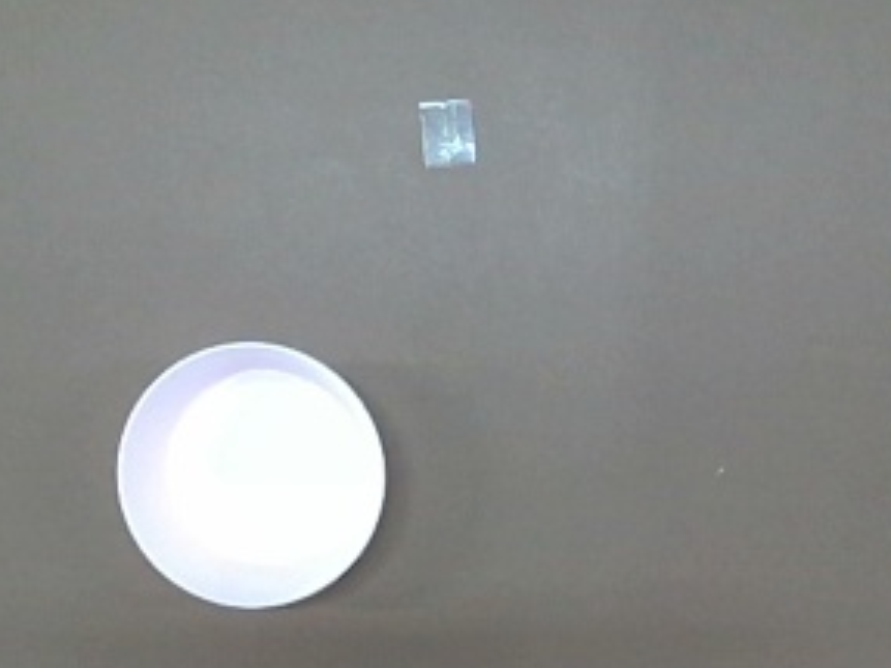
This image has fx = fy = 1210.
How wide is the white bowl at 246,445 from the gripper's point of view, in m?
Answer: Roughly 0.119m.
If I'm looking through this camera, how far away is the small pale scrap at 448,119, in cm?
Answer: Roughly 54.6cm.
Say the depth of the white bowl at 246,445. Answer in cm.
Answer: Roughly 55.9cm.
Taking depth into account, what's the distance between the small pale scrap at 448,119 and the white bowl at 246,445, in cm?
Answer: Roughly 17.5cm.
